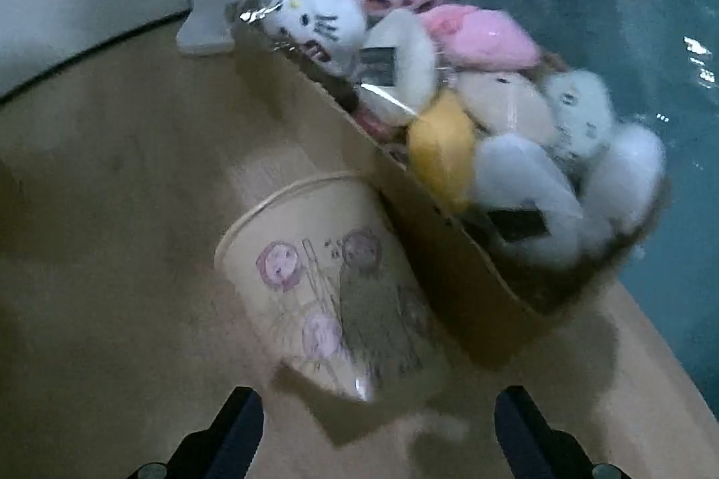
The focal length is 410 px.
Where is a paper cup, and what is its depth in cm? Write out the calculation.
Location: (316, 263)
Edge pixels: (277, 192), (379, 402)
Size in the image = sqrt((379 - 277)**2 + (402 - 192)**2) = 233 px
True size ~ 7.7 cm
Depth = focal length * true size / size in the image = 410 * 7.7 / 233 = 13.5 cm
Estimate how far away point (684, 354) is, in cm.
20.6
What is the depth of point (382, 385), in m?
0.125
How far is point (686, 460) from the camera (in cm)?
17.2
